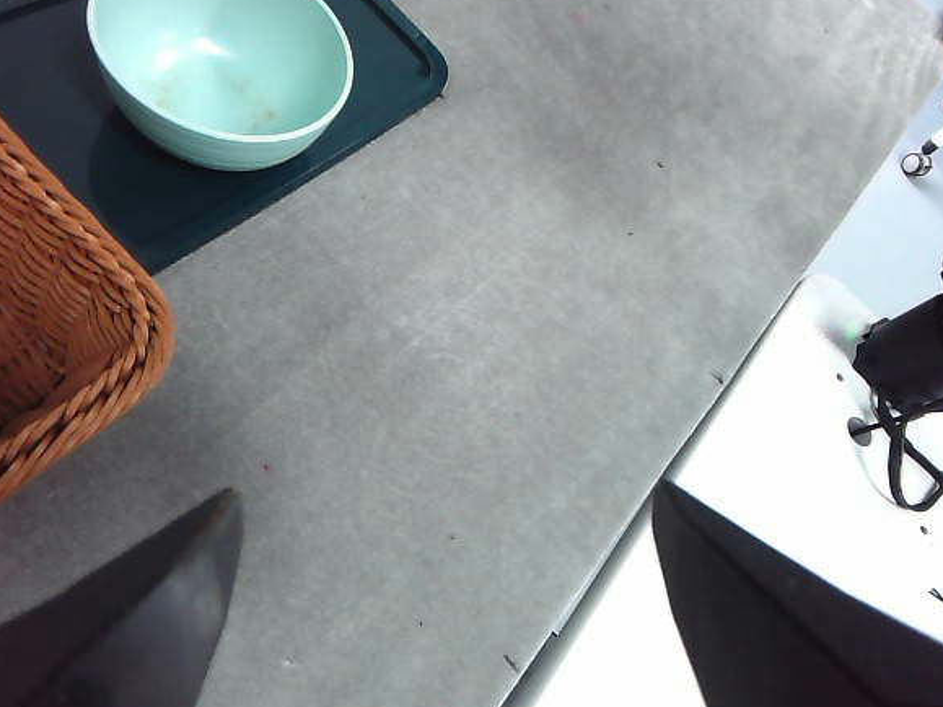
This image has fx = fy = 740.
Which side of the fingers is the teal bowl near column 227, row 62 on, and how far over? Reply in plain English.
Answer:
About 4.9 inches left.
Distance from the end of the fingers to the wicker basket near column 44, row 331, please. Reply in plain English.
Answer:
Something like 9.9 inches.
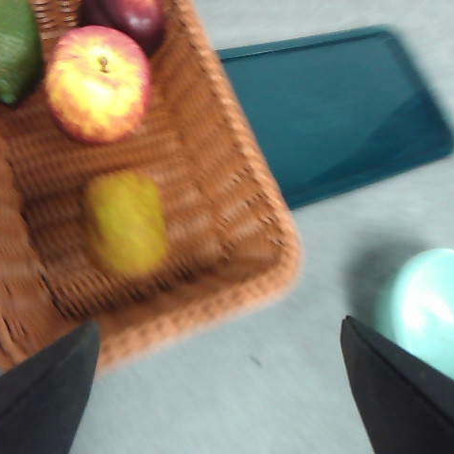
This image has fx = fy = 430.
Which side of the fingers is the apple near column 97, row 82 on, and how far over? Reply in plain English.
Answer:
About 3.1 inches left.
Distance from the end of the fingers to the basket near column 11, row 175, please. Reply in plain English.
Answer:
Something like 9.6 inches.
